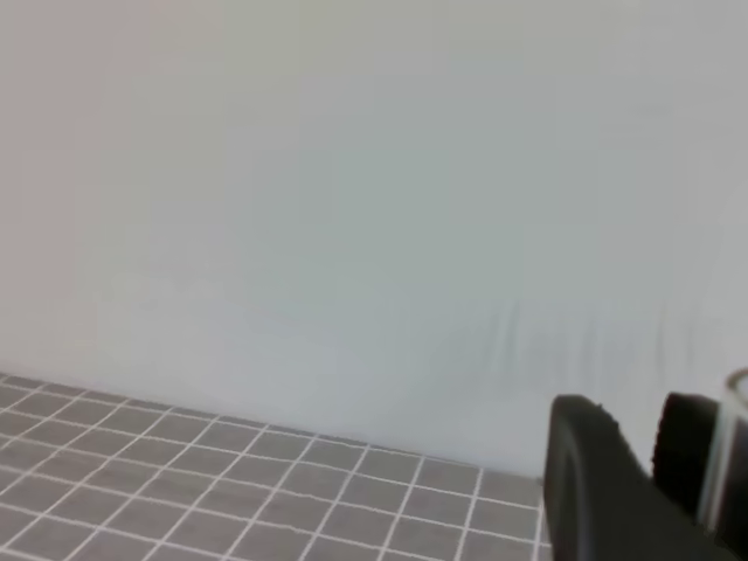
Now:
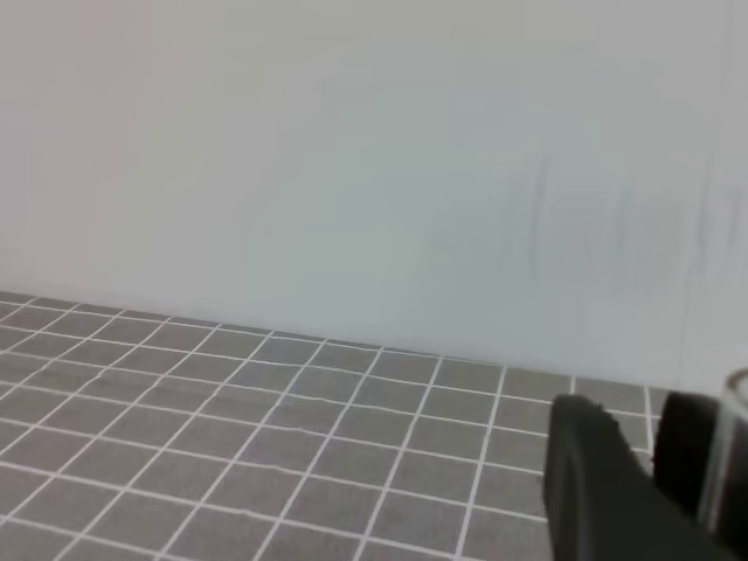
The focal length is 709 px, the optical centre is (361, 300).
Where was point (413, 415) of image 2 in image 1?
[394, 515]
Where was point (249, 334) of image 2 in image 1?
[245, 428]
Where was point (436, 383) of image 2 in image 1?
[417, 483]
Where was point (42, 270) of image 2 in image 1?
[53, 358]
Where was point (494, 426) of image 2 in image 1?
[470, 528]
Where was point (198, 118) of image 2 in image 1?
[209, 231]
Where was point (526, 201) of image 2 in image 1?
[502, 319]
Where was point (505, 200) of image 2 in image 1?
[483, 317]
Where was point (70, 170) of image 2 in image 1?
[88, 269]
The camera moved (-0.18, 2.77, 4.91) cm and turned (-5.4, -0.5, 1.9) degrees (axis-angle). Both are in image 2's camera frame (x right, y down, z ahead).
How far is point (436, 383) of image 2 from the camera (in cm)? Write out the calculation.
In image 1: (417, 483)
Lens distortion: small
With the camera's turn undone = (417, 483) rotated by (5.4, 0.5, -1.9) degrees = (427, 411)
Shift in y = 411 − 383 = 28 px
Pixels from centre = 411 − 300 = 111 px
Depth = (focal length × move down − pixels from centre × move ahead) ÷ shift = (709 × 2.77 − 111 × 4.91) ÷ 28 = (1963.93 − 545.01) ÷ 28 = 1418.92 ÷ 28 = 50.7 cm
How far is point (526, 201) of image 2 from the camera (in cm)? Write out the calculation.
In image 1: (502, 319)
Lens distortion: small
With the camera's turn undone = (502, 319) rotated by (5.4, 0.5, -1.9) degrees = (508, 247)
Shift in y = 247 − 201 = 46 px
Pixels from centre = 247 − 300 = -53 px
Depth = (focal length × move down − pixels from centre × move ahead) ÷ shift = (709 × 2.77 − (-53) × 4.91) ÷ 46 = (1963.93 − (-260.23)) ÷ 46 = 2224.16 ÷ 46 = 48.4 cm
